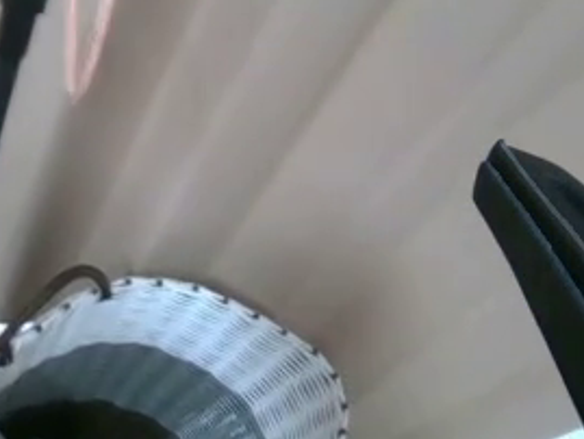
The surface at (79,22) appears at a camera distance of 707 mm.
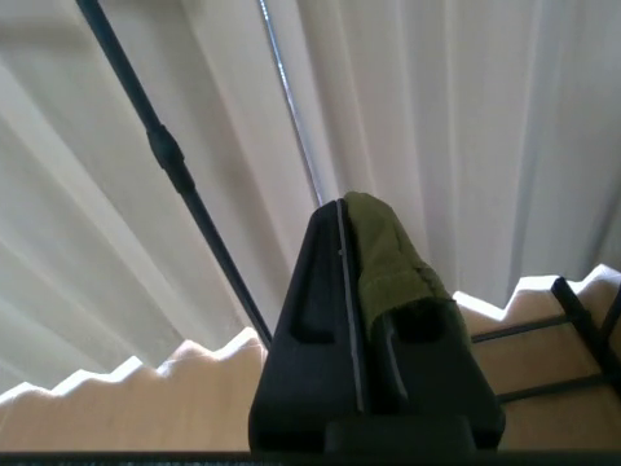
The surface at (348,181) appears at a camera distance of 846 mm.
